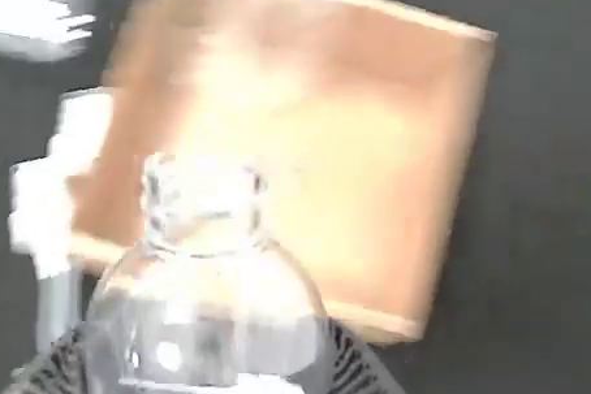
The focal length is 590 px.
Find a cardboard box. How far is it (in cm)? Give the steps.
Position in the image: (344, 91)
Edges: (114, 101), (457, 190)
Apparent size = sqrt((457 - 114)**2 + (190 - 101)**2) = 354 px
Physical size ~ 17.8 cm
Distance from the camera = focal length * physical size / apparent size = 590 * 17.8 / 354 = 29.7 cm
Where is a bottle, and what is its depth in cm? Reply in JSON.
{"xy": [207, 367], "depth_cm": 9.9}
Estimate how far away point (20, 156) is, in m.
0.29
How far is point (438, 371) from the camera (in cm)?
28.8
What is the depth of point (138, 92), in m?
0.29
